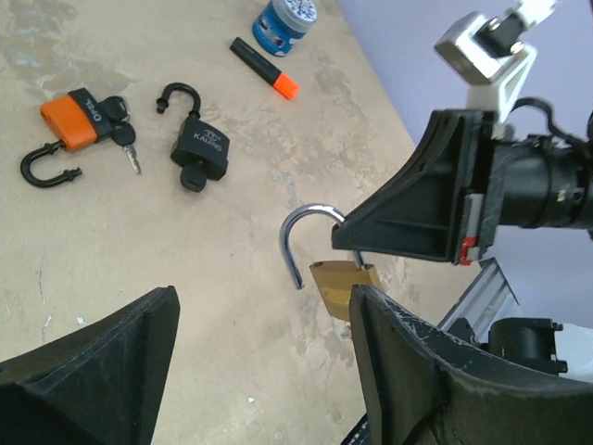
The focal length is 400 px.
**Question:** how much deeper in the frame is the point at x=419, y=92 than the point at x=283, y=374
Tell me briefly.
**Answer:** The point at x=419, y=92 is farther by 34.9cm.

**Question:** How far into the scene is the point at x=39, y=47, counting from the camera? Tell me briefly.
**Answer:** Its depth is about 35.5cm.

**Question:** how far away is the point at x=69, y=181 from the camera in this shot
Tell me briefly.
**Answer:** Somewhere near 33.0cm.

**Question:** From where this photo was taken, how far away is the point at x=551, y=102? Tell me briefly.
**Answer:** Somewhere near 61.9cm.

